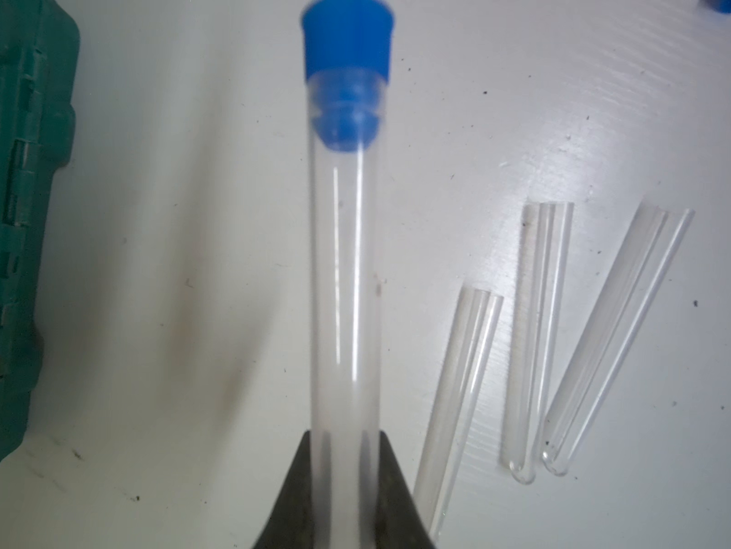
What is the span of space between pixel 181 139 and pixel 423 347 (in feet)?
0.555

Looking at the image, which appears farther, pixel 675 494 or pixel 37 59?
pixel 675 494

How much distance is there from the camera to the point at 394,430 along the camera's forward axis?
0.183m

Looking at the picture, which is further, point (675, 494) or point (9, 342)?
point (675, 494)

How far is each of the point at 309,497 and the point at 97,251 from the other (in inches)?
7.00

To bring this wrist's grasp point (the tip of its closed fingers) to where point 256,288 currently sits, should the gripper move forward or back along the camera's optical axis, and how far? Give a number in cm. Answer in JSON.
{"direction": "forward", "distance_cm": 7.3}

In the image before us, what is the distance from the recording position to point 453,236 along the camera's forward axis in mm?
170

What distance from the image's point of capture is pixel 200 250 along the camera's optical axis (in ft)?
0.537

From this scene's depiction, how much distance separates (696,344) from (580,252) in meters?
0.084

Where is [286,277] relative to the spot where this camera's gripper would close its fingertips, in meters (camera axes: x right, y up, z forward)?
(-0.038, 0.049, 0.073)

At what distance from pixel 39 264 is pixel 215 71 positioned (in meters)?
0.140

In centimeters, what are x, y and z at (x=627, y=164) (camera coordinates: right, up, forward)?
(13.7, 5.4, 17.0)

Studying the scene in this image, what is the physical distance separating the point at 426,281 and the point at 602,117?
0.391 ft

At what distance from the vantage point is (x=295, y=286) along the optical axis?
0.169m

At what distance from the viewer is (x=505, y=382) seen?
0.597 feet

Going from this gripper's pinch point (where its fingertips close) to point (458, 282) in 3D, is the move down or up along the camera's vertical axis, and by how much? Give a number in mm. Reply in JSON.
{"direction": "up", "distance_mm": 46}

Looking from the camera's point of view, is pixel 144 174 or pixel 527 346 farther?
pixel 527 346

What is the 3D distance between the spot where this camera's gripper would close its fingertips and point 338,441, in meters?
0.009

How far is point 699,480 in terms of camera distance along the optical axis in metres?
0.196

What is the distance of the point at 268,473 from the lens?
18.3 cm

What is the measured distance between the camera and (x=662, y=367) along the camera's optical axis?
18.6 centimetres

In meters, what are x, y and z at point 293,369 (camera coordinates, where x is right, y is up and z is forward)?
(-0.042, -0.051, 0.175)

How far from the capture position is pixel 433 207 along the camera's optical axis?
167 mm

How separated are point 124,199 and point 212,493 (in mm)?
171

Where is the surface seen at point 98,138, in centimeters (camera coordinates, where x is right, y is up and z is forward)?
(-14.3, 6.8, 15.4)
